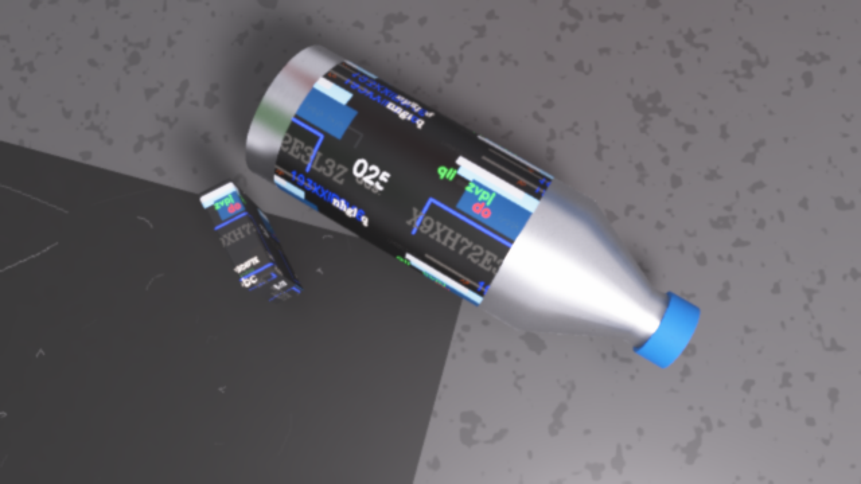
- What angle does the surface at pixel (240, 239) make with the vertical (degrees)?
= 90
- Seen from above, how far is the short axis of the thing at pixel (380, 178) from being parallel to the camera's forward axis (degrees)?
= 31
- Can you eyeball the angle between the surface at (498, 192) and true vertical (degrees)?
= 78
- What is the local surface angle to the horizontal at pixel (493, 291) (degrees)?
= 55
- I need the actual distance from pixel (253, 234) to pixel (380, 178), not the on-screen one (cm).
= 5.5
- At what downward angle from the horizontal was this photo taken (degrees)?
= 79
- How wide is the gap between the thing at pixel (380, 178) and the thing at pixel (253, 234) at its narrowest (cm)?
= 1.0
